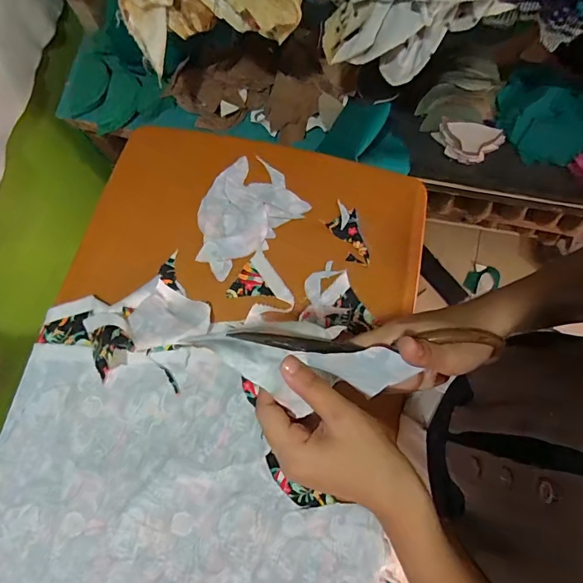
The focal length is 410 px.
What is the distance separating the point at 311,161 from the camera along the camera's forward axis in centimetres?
61.6

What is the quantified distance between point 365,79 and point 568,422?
631 mm

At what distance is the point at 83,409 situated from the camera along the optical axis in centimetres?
52.5

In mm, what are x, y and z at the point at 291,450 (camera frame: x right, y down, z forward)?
(0, 97, 250)

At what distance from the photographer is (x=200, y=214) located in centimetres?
59.6

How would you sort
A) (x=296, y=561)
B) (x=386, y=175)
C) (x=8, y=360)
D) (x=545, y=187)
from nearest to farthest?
(x=296, y=561) < (x=386, y=175) < (x=545, y=187) < (x=8, y=360)

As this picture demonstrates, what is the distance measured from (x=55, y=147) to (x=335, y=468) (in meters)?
0.89

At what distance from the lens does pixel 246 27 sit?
518 mm

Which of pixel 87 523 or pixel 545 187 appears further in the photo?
pixel 545 187

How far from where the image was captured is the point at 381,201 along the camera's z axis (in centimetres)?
58.7

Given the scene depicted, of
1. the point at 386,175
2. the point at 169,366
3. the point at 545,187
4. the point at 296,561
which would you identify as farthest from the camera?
the point at 545,187

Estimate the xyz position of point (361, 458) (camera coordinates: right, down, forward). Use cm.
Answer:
(4.2, 10.0, 24.5)

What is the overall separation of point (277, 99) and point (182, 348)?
0.48m

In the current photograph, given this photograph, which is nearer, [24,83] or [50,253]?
[24,83]

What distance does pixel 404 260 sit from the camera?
1.864 feet

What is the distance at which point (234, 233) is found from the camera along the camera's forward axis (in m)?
0.58

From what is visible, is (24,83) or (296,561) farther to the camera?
(24,83)

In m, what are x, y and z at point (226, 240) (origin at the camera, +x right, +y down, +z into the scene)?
(-0.093, -0.072, 0.581)

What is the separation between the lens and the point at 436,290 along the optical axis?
49.20 inches

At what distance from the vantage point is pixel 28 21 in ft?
2.37

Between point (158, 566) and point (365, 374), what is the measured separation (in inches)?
14.83

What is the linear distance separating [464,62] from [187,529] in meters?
0.81

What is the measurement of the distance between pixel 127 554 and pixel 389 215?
54.3cm
